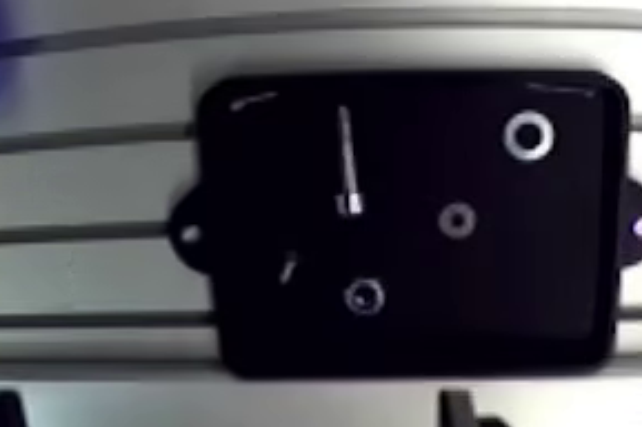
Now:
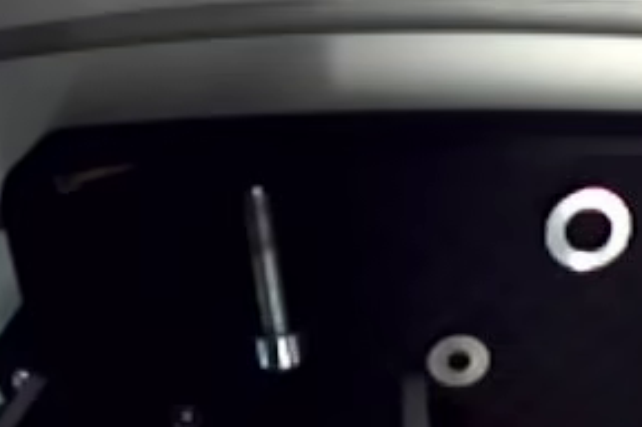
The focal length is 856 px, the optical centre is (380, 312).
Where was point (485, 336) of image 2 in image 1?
[473, 203]
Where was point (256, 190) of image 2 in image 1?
[342, 108]
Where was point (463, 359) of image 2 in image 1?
[460, 219]
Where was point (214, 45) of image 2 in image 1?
[321, 32]
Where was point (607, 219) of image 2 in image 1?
[539, 129]
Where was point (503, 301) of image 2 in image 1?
[482, 181]
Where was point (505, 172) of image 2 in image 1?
[480, 103]
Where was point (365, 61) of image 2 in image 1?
[403, 42]
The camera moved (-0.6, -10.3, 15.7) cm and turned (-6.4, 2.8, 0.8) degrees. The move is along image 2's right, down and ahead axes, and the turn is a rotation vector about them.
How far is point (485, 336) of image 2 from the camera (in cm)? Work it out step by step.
In image 1: (473, 203)
Lens distortion: small
With the camera's turn undone = (473, 203) rotated by (6.4, -2.8, -0.8) degrees = (430, 104)
Disparity in y = 104 - 336 = -232 px
Pixels from centre = 104 - 312 = -208 px
Depth = (focal length * move down - pixels from centre * move ahead) / disparity = (856 * (-10.3) - (-208) * 15.7) / (-232) = (-8816.8 - (-3265.6)) / (-232) = -5551.2 / (-232) = 23.9 cm
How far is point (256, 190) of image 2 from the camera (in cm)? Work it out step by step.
In image 1: (342, 108)
Lens distortion: small
With the camera's turn undone = (342, 108) rotated by (6.4, -2.8, -0.8) degrees = (294, 4)
Disparity in y = 4 - 190 = -186 px
Pixels from centre = 4 - 312 = -308 px
Depth = (focal length * move down - pixels from centre * move ahead) / disparity = (856 * (-10.3) - (-308) * 15.7) / (-186) = (-8816.8 - (-4835.6)) / (-186) = -3981.2 / (-186) = 21.4 cm
